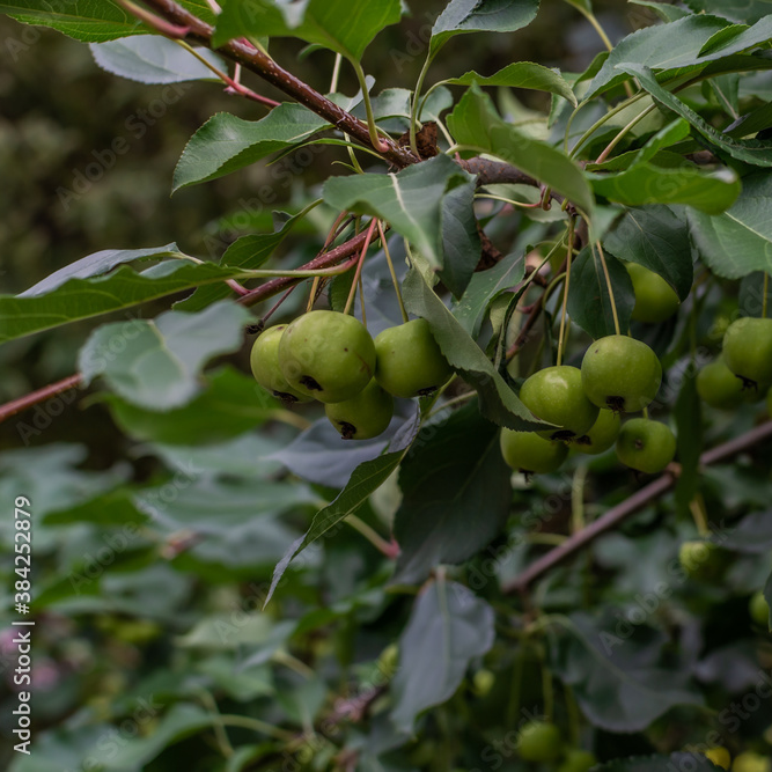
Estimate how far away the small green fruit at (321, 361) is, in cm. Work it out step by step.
Edges: (278, 356), (376, 356)
Actual size ≈ 2.2 cm
Apparent size = 376 - 278 = 98 px
Focal length ≈ 1870 px
Depth = focal length · actual size / apparent size = 1870 · 2.2 / 98 = 42.0 cm
